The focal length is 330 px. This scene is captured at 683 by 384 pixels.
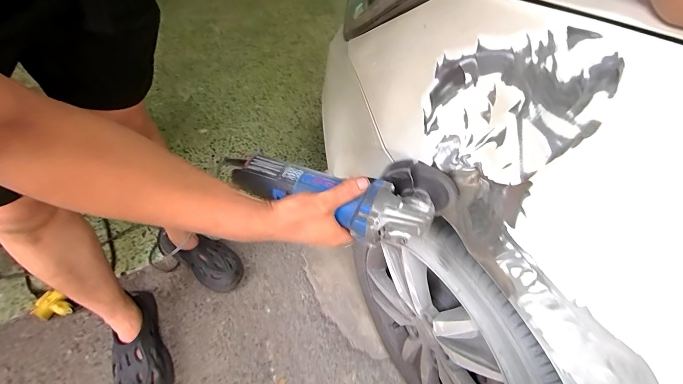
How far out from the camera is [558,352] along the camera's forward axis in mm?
330

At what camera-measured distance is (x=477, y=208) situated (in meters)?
0.390

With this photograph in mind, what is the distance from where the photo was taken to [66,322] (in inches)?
33.31

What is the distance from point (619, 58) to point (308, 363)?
88.5 centimetres

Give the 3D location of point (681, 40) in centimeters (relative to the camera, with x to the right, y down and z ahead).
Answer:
(25.8, -11.5, 24.6)

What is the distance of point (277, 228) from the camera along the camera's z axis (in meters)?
0.380

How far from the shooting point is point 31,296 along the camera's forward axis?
0.879 meters

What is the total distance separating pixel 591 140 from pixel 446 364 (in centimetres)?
51.8

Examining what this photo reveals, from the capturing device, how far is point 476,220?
392mm

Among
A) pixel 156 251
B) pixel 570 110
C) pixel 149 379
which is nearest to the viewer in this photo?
pixel 570 110

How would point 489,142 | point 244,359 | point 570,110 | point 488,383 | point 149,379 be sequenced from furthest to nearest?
1. point 244,359
2. point 149,379
3. point 488,383
4. point 489,142
5. point 570,110

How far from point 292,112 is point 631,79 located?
4.404ft

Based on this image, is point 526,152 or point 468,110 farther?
point 468,110

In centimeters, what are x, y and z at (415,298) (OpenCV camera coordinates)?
(14.5, 20.8, 63.9)

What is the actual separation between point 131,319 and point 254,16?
2161 mm

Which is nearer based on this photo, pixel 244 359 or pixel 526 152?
pixel 526 152

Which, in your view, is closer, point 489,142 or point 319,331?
point 489,142

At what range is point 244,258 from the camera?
1.004 m

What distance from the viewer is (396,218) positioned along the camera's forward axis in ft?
1.248

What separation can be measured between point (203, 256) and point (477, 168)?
2.624ft

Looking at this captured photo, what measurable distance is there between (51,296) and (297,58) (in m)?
1.526

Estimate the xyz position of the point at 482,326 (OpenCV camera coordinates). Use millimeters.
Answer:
(206, 197, 476)

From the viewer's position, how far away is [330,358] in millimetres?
882
